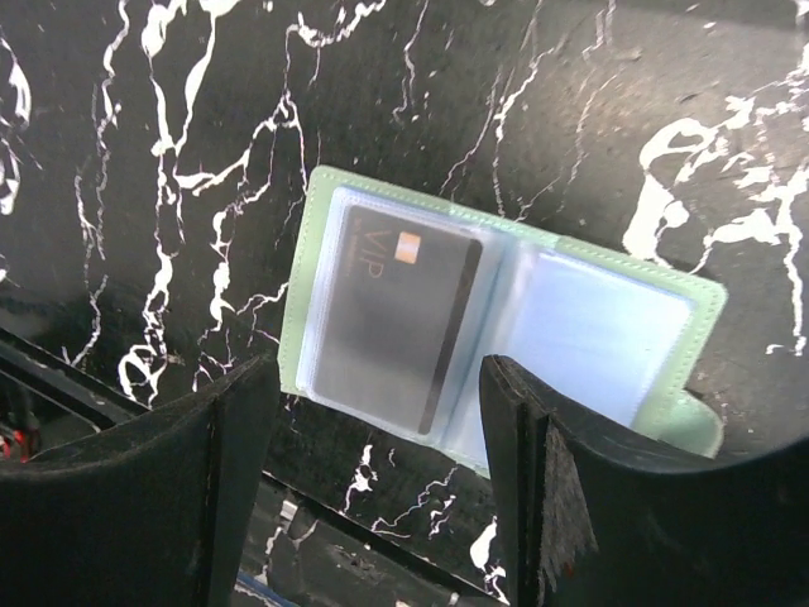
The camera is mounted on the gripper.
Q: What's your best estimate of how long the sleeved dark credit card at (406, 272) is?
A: 3.3 in
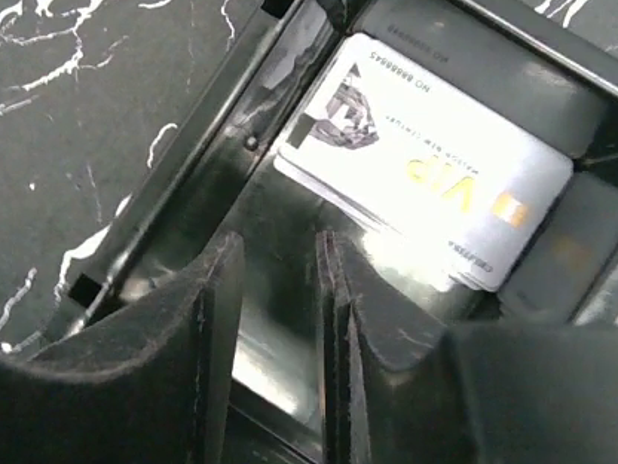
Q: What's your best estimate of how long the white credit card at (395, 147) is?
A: 3.7 in
